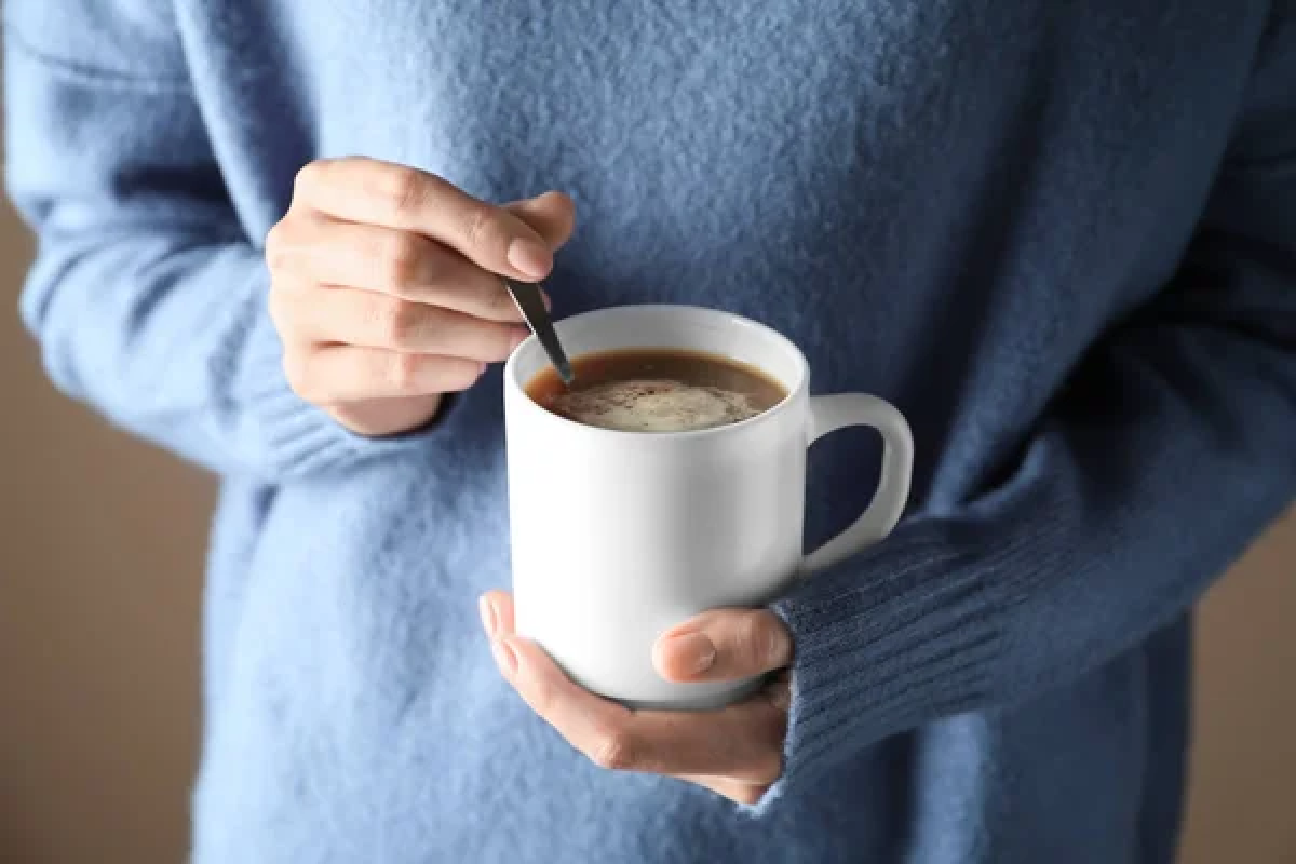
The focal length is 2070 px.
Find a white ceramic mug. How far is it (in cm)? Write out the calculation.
Position in the image: (672, 502)
Endpoints: (517, 623), (862, 394)
Size in pixels = sqrt((862 - 517)^2 + (623 - 394)^2) = 414 px
True size ≈ 11.6 cm
Depth = focal length * true size / size in pixels = 2070 * 11.6 / 414 = 58.0 cm
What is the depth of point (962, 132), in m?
0.66
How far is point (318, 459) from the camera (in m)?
0.70
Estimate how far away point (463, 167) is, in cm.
66.4
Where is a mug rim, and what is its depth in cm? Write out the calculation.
Position in the image: (664, 437)
Endpoints: (504, 376), (808, 370)
Size in pixels = sqrt((808 - 504)^2 + (376 - 370)^2) = 304 px
True size ≈ 8.5 cm
Depth = focal length * true size / size in pixels = 2070 * 8.5 / 304 = 57.9 cm
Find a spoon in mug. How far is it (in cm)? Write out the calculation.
Position in the image: (541, 325)
Endpoints: (510, 279), (571, 383)
Size in pixels = sqrt((571 - 510)^2 + (383 - 279)^2) = 121 px
True size ≈ 3.4 cm
Depth = focal length * true size / size in pixels = 2070 * 3.4 / 121 = 58.2 cm
